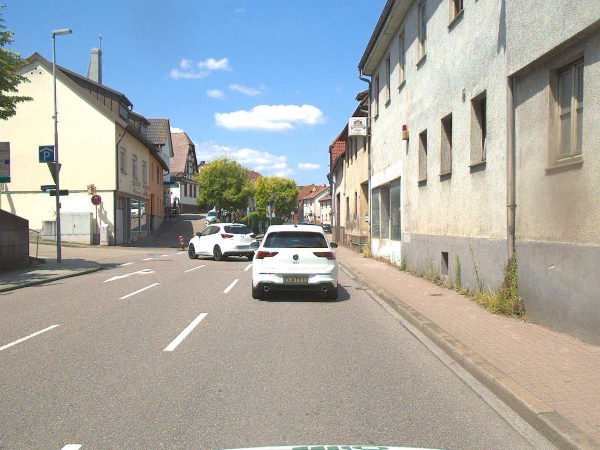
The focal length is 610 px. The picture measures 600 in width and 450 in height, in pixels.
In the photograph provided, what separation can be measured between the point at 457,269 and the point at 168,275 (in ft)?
28.9

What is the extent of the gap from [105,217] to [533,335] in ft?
105

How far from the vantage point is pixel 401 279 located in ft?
47.3

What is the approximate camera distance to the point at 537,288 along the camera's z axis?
8058mm

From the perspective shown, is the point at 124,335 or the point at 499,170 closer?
the point at 124,335

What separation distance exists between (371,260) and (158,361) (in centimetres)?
1534

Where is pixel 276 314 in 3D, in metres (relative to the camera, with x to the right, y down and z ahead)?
(-0.39, 1.41, 10.01)

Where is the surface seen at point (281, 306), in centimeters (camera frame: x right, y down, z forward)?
(-33, 142, 1111)

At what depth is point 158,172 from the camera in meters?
54.2

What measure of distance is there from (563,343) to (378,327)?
288 centimetres

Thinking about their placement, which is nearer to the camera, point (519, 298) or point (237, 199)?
point (519, 298)

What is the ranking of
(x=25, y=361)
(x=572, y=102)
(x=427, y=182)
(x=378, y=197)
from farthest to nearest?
(x=378, y=197) > (x=427, y=182) > (x=572, y=102) > (x=25, y=361)

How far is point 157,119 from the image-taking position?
6816 cm

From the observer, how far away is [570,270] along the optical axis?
7.14 metres

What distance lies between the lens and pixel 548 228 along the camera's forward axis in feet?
25.2

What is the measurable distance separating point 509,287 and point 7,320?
7.76 meters

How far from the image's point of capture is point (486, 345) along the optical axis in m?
6.80

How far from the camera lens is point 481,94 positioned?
10.9 metres

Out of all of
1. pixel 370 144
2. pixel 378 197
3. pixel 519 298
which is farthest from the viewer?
pixel 370 144

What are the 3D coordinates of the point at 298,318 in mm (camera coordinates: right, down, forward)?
(-18, 1420, 9635)

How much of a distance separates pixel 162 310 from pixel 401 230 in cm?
934

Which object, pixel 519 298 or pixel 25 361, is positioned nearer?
pixel 25 361

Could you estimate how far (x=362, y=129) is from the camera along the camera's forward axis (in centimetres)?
2402
